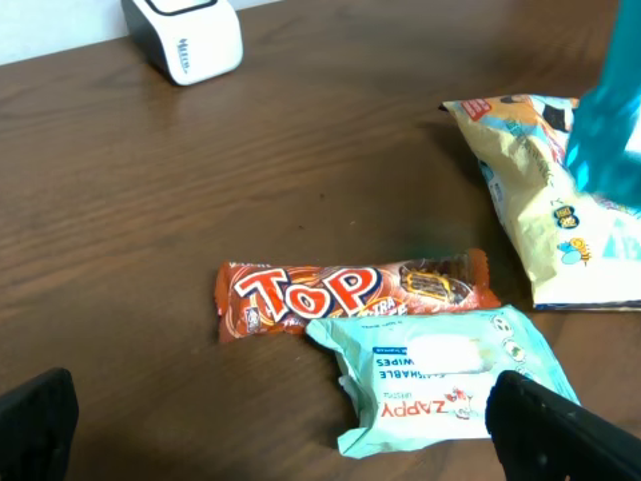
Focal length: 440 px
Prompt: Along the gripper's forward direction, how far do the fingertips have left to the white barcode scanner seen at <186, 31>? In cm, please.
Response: 38.8

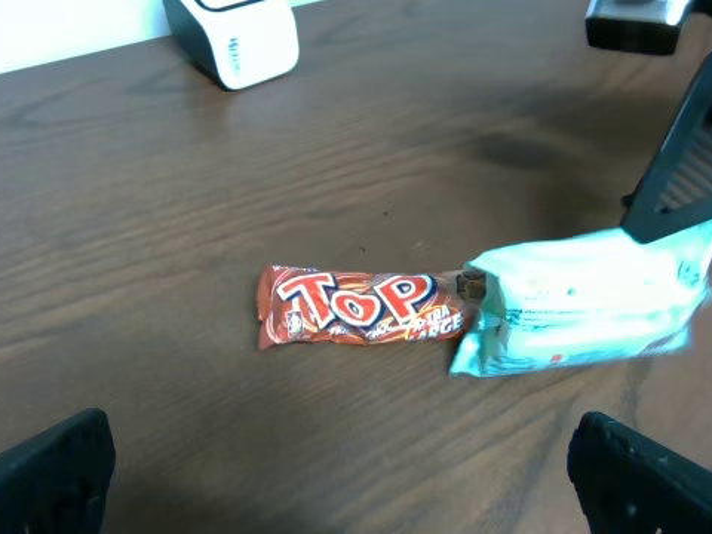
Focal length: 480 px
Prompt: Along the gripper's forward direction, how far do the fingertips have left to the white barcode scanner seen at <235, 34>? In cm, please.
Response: 38.6

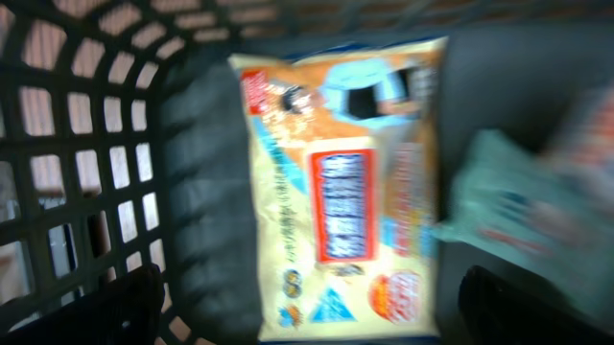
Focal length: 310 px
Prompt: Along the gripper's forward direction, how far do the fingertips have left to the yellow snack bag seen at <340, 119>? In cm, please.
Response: 12.0

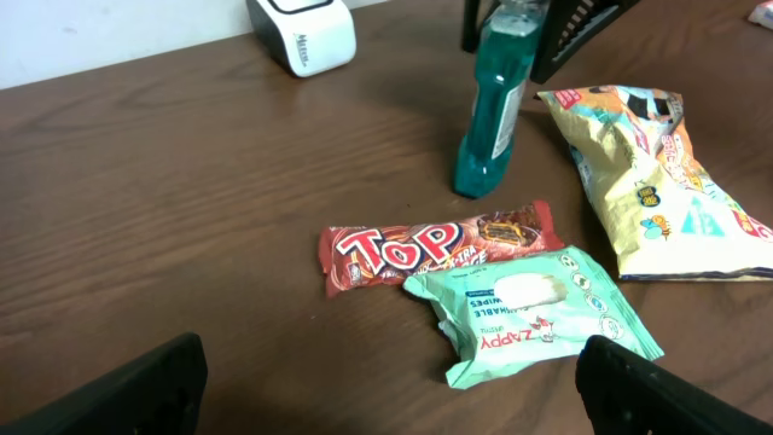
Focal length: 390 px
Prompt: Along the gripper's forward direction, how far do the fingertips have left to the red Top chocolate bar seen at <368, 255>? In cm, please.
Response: 14.8

